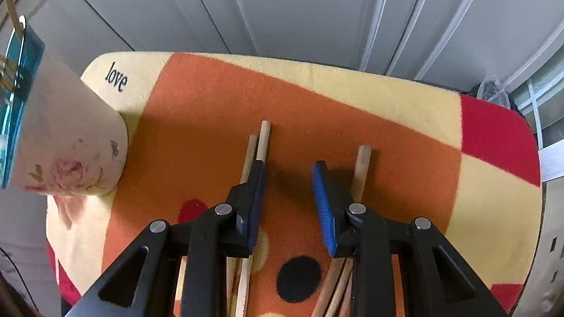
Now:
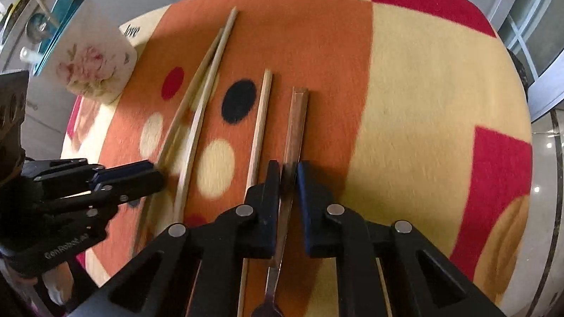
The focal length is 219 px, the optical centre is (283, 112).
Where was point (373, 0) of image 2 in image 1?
[462, 150]
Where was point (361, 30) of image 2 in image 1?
[443, 201]
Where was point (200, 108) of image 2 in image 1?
[246, 279]
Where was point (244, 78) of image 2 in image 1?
[305, 254]
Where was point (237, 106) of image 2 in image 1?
[296, 285]
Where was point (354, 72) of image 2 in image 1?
hidden
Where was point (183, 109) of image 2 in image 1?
hidden
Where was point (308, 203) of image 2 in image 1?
on the gripper
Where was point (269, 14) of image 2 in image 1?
[339, 150]
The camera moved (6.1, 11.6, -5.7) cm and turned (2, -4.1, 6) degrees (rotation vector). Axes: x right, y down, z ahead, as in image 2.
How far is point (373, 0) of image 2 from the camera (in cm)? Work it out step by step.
In image 1: (462, 150)
Lens distortion: too large to triangulate
Depth ≈ 16.5 cm
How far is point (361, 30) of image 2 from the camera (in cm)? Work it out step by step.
In image 1: (443, 201)
Lens distortion: too large to triangulate
Depth ≈ 15.6 cm
